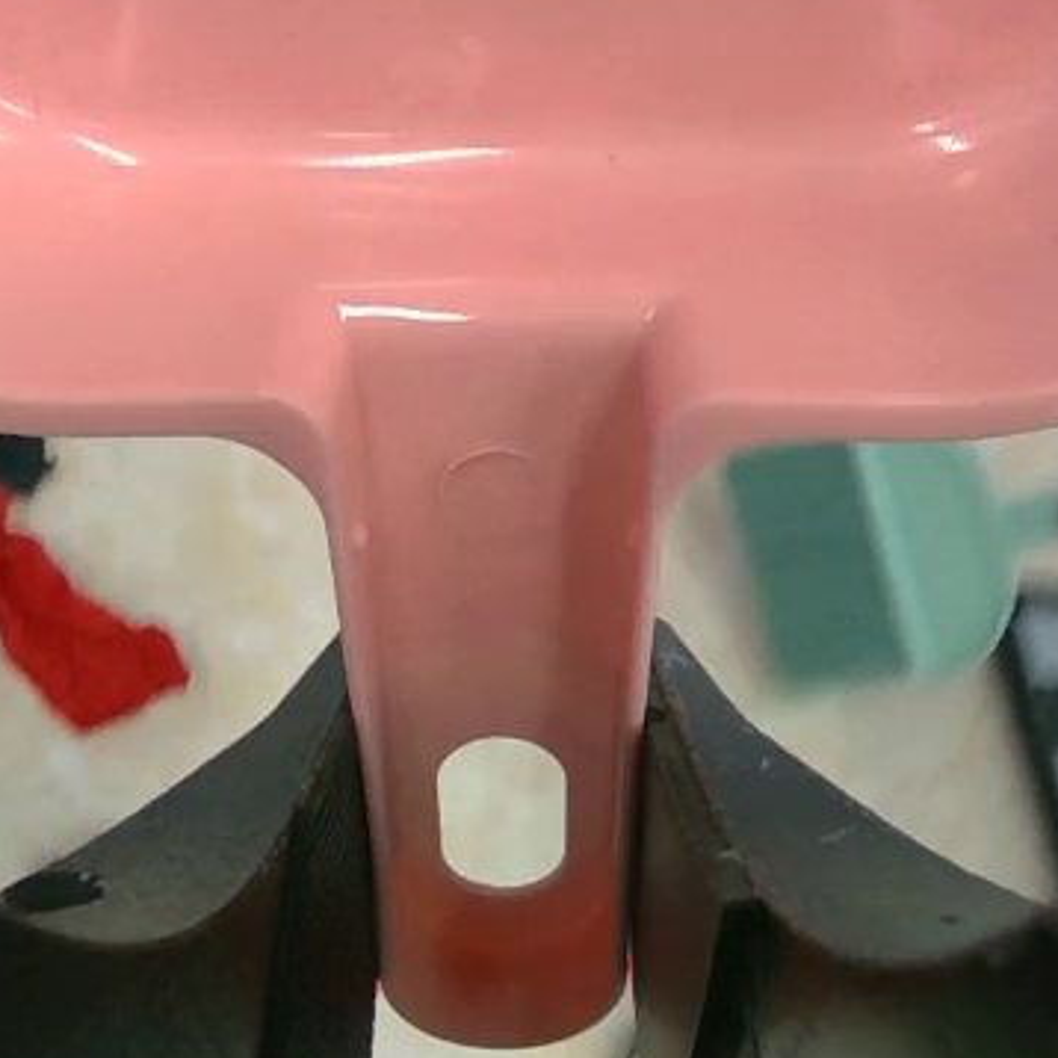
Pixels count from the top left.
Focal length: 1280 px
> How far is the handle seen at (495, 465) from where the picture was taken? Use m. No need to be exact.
0.10 metres or so.
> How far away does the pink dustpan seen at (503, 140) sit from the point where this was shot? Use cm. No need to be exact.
Roughly 11 centimetres from the viewpoint.
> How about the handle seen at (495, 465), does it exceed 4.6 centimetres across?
no
